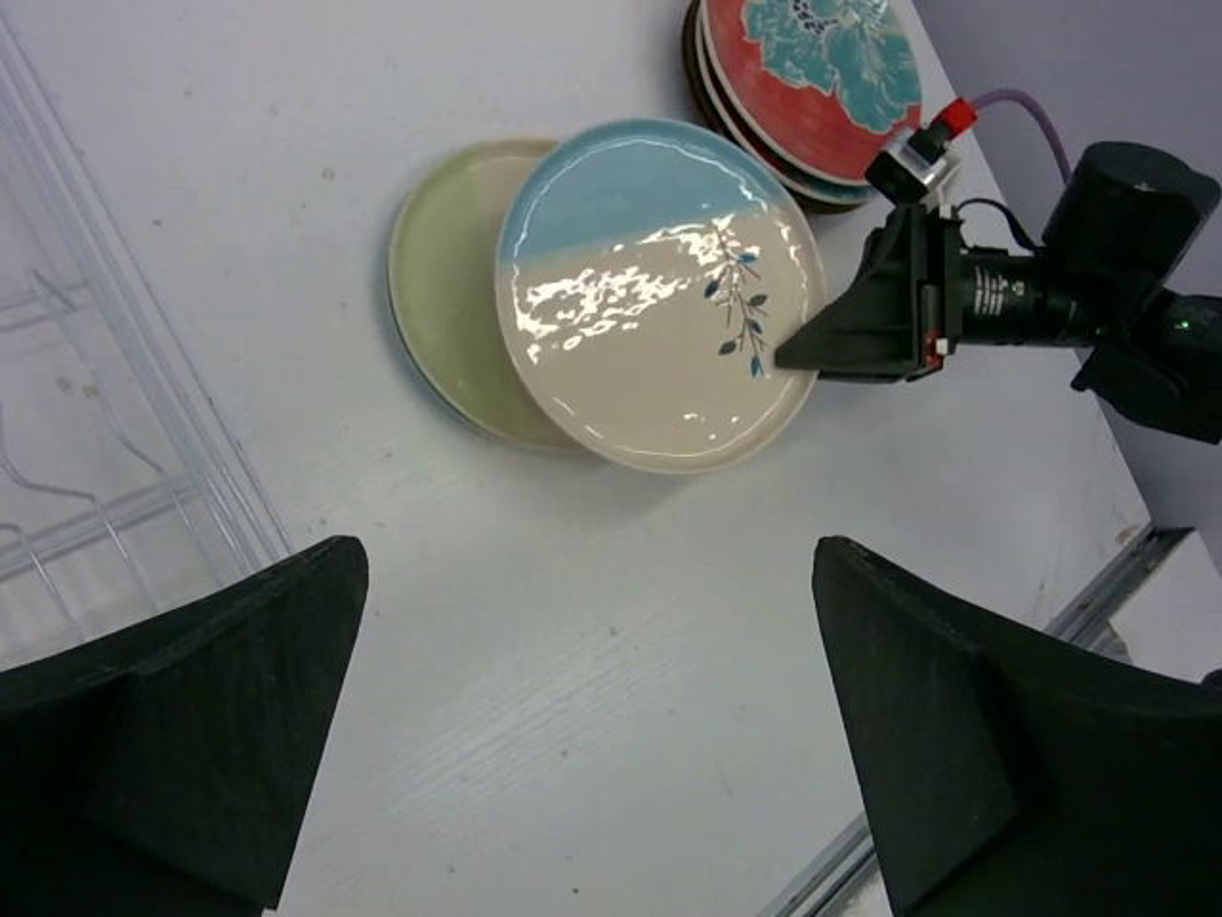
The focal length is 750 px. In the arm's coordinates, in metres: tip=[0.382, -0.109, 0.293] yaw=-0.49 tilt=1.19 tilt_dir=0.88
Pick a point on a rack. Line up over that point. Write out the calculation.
Rack: at (77, 440)
Going straight down, the gripper lands at: (365, 620)
Offset right in the picture ≈ -0.142 m
Offset up in the picture ≈ 0.082 m
Picture right, in the arm's axes = (cos(yaw), sin(yaw)) = (cos(-0.49), sin(-0.49)) = (0.882, -0.471)
Picture up, in the arm's axes = (-sin(yaw), cos(yaw)) = (0.471, 0.882)
Move = offset right · picture right + offset up · picture up = -0.142 · (0.882, -0.471) + 0.082 · (0.471, 0.882) = (-0.087, 0.139) m
Target = tip + move = (0.382, -0.109) + (-0.087, 0.139) = (0.295, 0.030) m
Length of the move = √((-0.087)² + 0.139²) = 0.164 m
Lined up to begin with (within 0.02 m)? 0.164 ≥ 0.02, so no
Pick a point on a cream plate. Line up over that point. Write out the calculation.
Cream plate: at (650, 287)
Going straight down, the gripper lands at: (365, 620)
Offset right in the picture ≈ 0.136 m
Offset up in the picture ≈ 0.191 m
Picture right, in the arm's axes = (cos(yaw), sin(yaw)) = (cos(-0.49), sin(-0.49)) = (0.882, -0.471)
Picture up, in the arm's axes = (-sin(yaw), cos(yaw)) = (0.471, 0.882)
Move = offset right · picture right + offset up · picture up = 0.136 · (0.882, -0.471) + 0.191 · (0.471, 0.882) = (0.210, 0.104) m
Target = tip + move = (0.382, -0.109) + (0.210, 0.104) = (0.592, -0.005) m
Length of the move = √(0.210² + 0.104²) = 0.234 m
Lined up to begin with (within 0.02 m)? 0.234 ≥ 0.02, so no
